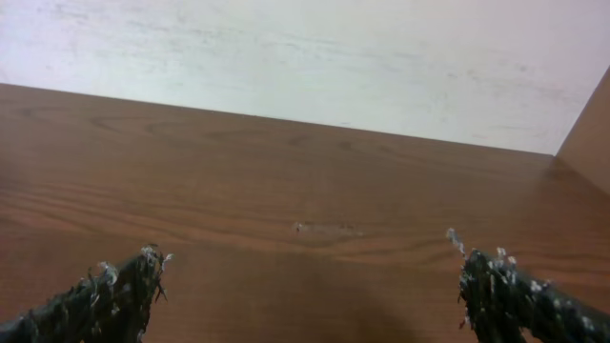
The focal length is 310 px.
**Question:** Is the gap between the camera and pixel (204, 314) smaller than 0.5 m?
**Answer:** yes

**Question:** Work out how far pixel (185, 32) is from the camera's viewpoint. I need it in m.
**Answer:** About 0.537 m from the camera.

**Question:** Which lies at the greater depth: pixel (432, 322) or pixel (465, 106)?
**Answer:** My answer is pixel (465, 106).

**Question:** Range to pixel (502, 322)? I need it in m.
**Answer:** Its depth is about 0.080 m.

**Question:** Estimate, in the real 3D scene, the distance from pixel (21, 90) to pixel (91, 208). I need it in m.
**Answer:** Just about 0.416 m.

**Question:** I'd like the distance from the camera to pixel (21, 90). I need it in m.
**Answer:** Estimated at 0.569 m.

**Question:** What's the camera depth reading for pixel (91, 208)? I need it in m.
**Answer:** About 0.339 m from the camera.

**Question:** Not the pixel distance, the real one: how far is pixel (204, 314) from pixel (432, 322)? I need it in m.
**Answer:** I'd say 0.200 m.

